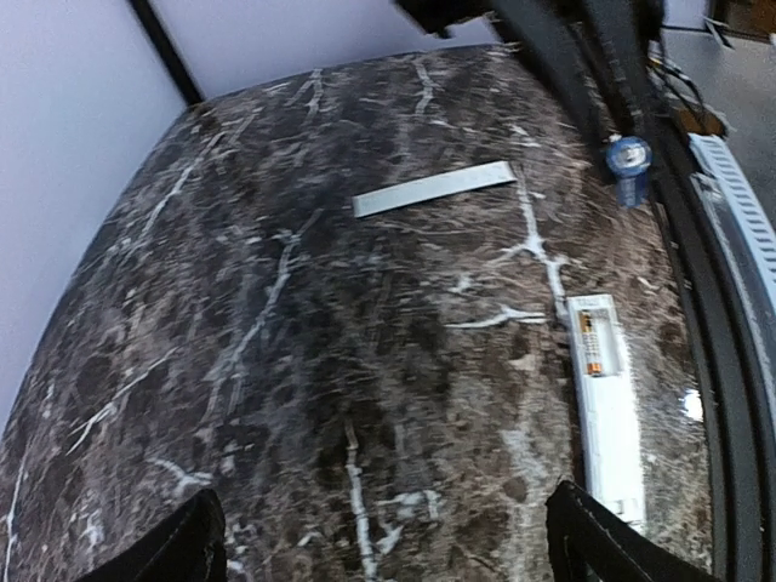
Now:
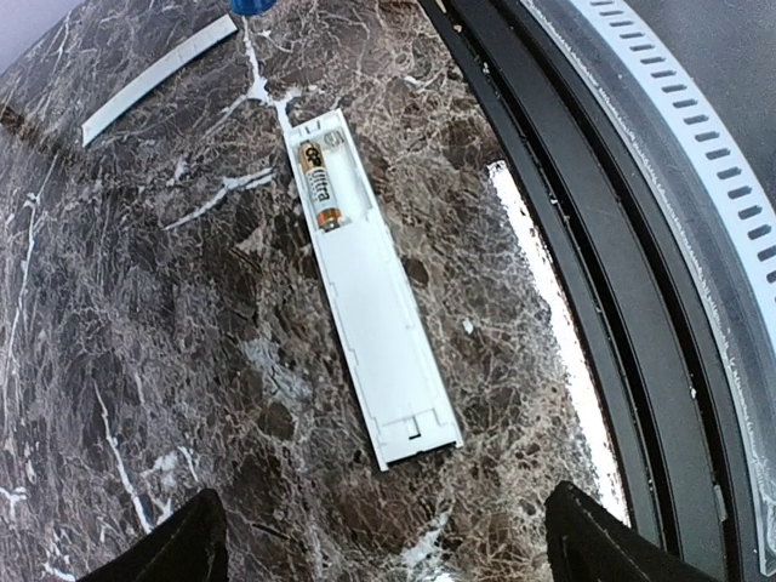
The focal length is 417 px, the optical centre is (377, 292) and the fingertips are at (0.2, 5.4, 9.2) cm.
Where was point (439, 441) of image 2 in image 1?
[633, 518]
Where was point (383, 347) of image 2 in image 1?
[617, 457]
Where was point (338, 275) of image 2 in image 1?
[598, 407]
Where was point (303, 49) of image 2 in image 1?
[570, 224]
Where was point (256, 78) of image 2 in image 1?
[532, 233]
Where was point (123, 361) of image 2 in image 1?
[385, 413]
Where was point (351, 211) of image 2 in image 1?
[607, 368]
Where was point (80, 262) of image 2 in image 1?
[348, 317]
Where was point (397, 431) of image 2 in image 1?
[612, 507]
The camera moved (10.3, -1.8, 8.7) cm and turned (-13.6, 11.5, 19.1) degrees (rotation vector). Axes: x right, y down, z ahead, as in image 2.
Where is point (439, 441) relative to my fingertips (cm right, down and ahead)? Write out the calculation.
Match in image 1: (633, 518)
Lens distortion: too large to triangulate
Depth by eye: about 13.0 cm
Right of the camera: about 2.0 cm
Down from the camera: about 4.9 cm
From the fingertips = (right, down, depth) - fingertips = (2.0, 4.9, 13.0) - (0.2, 5.4, 9.2) = (1.8, -0.5, 3.8) cm
If I closed now, would that point be between the fingertips? no
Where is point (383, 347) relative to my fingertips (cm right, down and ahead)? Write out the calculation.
Match in image 1: (617, 457)
Lens distortion: too large to triangulate
Depth by eye: about 14.2 cm
Right of the camera = (x - centre x) * depth / focal length = (383 - 377) * 14.2 / 417 = 0.2 cm
Down from the camera = (y - centre y) * depth / focal length = (347 - 292) * 14.2 / 417 = 1.9 cm
From the fingertips = (right, down, depth) - fingertips = (0.2, 1.9, 14.2) - (0.2, 5.4, 9.2) = (0.0, -3.5, 5.0) cm
If I closed now, would that point be between the fingertips? no
